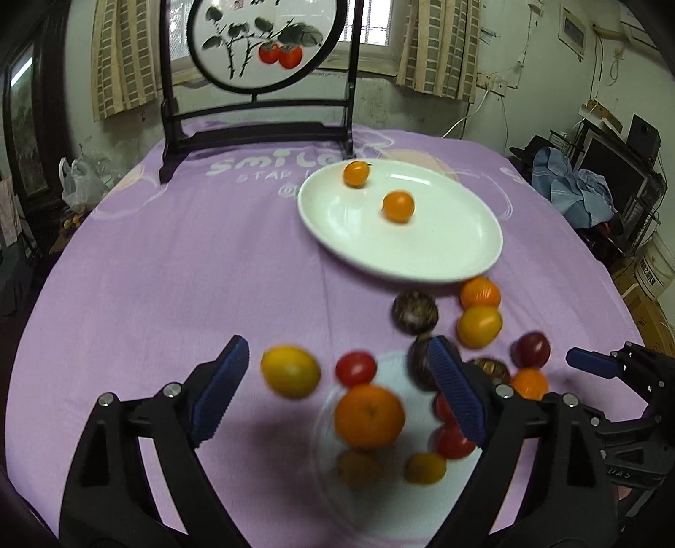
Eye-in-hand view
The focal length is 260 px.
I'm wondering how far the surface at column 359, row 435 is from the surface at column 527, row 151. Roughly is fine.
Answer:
1.35m.
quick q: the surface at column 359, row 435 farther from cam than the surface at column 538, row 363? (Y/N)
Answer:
N.
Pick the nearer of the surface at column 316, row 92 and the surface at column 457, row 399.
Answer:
The surface at column 457, row 399.
